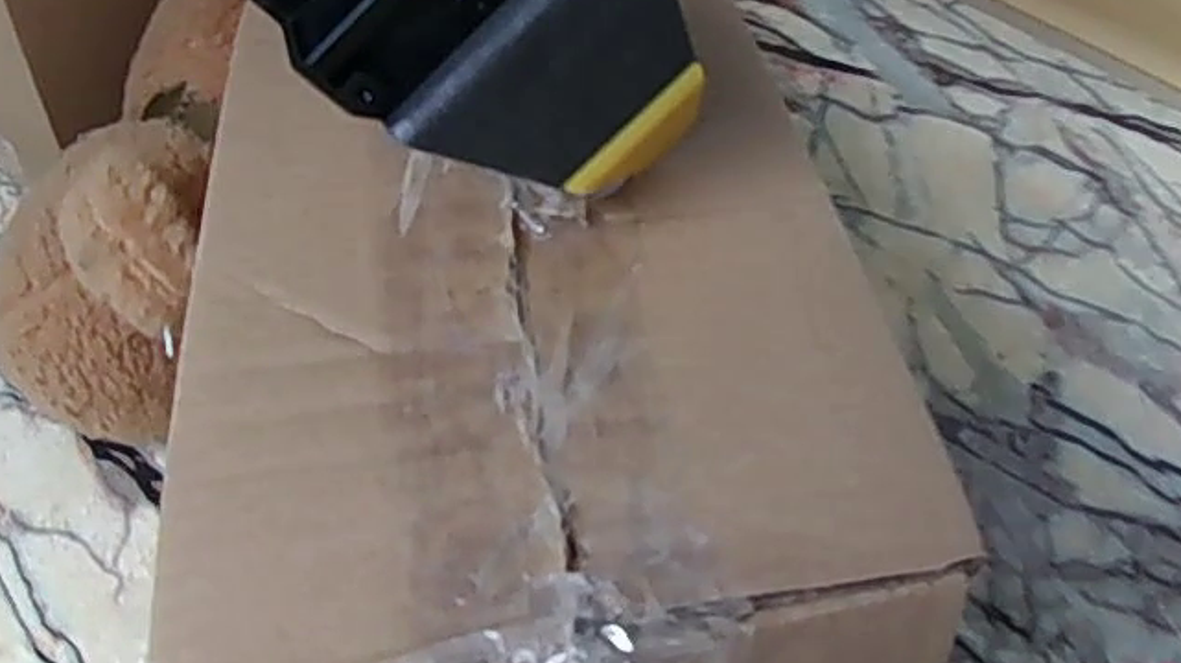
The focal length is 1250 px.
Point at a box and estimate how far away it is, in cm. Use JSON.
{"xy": [520, 487], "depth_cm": 20.8}
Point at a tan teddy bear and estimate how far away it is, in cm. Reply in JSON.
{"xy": [78, 369], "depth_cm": 34.6}
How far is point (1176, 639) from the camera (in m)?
0.369
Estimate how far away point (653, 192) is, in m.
0.267
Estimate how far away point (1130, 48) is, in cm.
60.3
